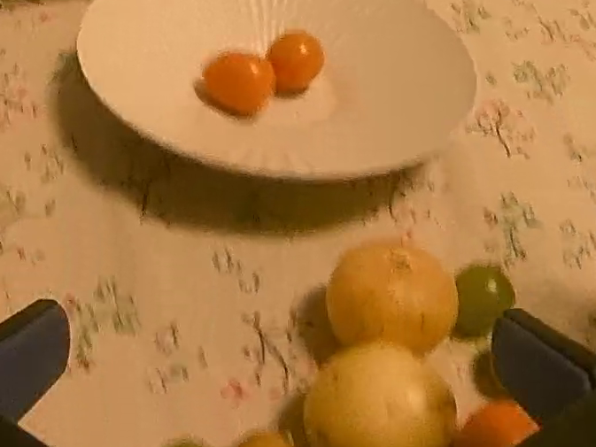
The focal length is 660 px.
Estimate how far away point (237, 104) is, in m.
0.337
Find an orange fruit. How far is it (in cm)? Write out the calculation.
Position in the image: (298, 58)
Edges: (289, 32), (305, 89)
Apparent span = √((305 - 289)² + (89 - 32)²) = 59 px
Real span ≈ 3.3 cm
Distance from the camera = focal length × real span / apparent span = 660 × 3.3 / 59 = 36.9 cm
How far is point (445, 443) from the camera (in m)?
0.199
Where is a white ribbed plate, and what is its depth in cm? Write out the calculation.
Position in the image: (397, 86)
Edges: (81, 26), (473, 99)
Apparent span = √((473 - 81)² + (99 - 26)²) = 399 px
Real span ≈ 20.7 cm
Distance from the camera = focal length × real span / apparent span = 660 × 20.7 / 399 = 34.2 cm
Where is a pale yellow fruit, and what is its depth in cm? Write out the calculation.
Position in the image: (387, 289)
Edges: (327, 289), (458, 302)
Apparent span = √((458 - 327)² + (302 - 289)²) = 132 px
Real span ≈ 5.0 cm
Distance from the camera = focal length × real span / apparent span = 660 × 5.0 / 132 = 25.0 cm
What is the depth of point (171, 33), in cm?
37.0
